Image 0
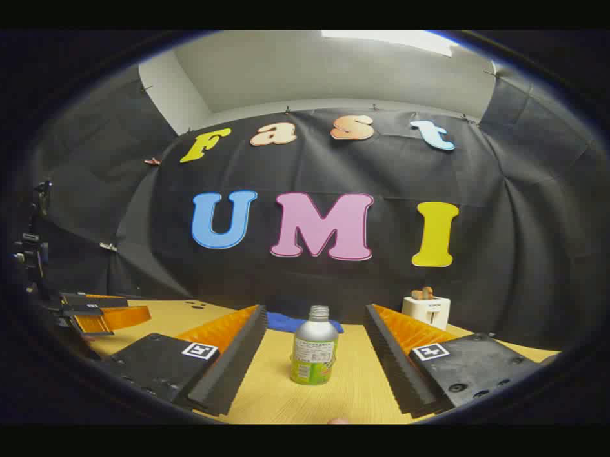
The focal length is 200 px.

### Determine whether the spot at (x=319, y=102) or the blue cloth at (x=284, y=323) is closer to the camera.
blue cloth at (x=284, y=323)

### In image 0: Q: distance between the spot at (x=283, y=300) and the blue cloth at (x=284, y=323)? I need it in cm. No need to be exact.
12

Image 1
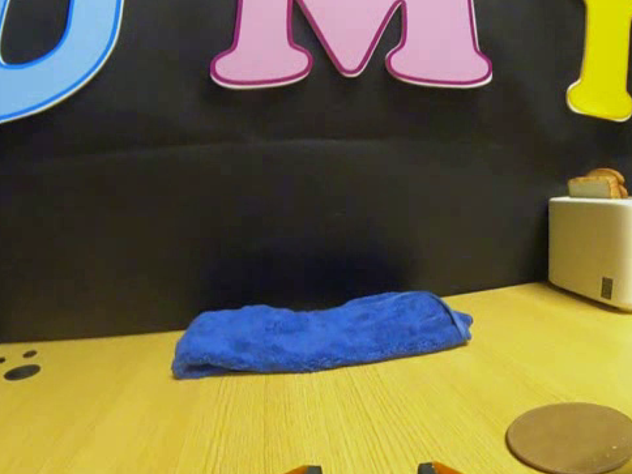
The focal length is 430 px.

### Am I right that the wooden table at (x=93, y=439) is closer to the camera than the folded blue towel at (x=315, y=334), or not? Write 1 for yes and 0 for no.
1

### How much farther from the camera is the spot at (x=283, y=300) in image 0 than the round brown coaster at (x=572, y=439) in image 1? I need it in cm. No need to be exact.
52

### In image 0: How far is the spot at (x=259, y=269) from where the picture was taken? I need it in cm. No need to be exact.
76

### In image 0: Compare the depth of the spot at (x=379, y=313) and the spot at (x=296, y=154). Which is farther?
spot at (x=296, y=154)

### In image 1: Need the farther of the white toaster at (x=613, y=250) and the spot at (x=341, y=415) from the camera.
white toaster at (x=613, y=250)

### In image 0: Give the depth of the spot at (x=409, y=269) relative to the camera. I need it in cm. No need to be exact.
65

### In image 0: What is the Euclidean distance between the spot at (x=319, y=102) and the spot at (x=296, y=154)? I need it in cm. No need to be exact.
68

